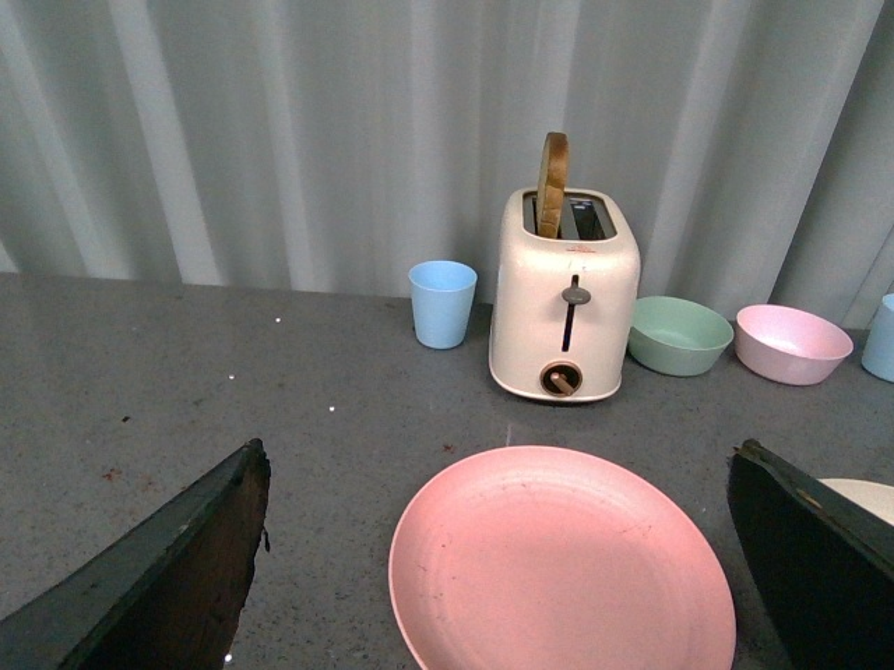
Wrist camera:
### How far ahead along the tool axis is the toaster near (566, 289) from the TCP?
36.2 centimetres.

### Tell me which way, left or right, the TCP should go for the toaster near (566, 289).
Right.

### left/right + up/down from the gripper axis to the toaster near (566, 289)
9.5 centimetres right and 13.1 centimetres down.

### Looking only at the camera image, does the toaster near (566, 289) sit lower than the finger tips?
No.

